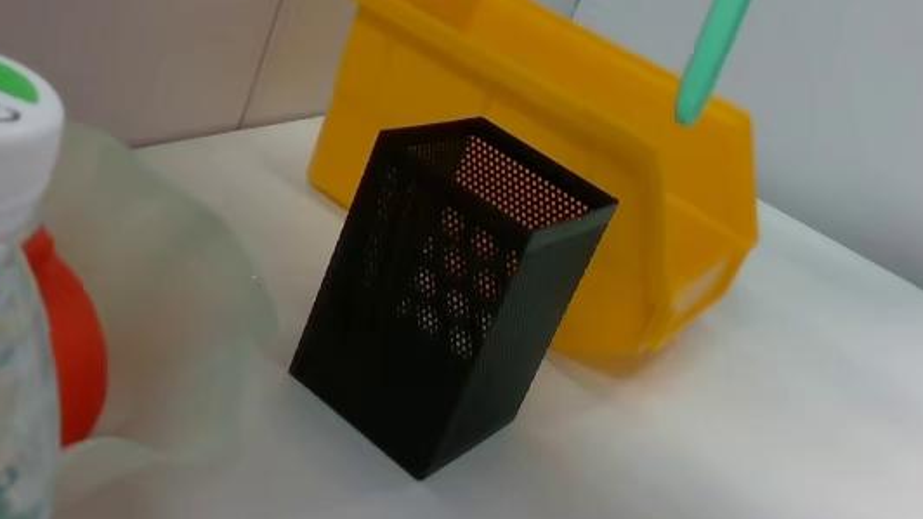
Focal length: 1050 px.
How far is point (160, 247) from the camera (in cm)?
39.0
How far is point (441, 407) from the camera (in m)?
0.380
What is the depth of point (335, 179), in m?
0.563
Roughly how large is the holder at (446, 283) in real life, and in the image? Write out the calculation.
True size ≈ 13.1 cm
Edges: (368, 437), (513, 137)
Size in pixels = √((513 - 368)² + (437 - 137)²) = 333 px
